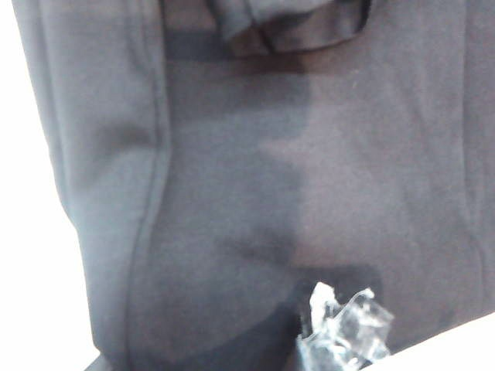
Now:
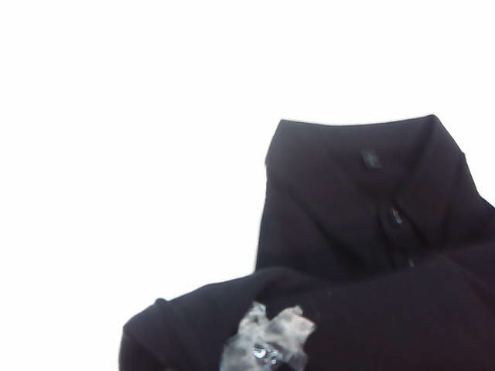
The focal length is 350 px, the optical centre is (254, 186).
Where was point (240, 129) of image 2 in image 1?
out of view
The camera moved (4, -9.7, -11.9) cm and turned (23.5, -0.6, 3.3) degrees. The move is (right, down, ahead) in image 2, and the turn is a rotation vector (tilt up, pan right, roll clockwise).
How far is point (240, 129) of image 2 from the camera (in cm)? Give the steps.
Match in image 1: out of view, so can't triangulate
Estimated depth ≈ 29.4 cm
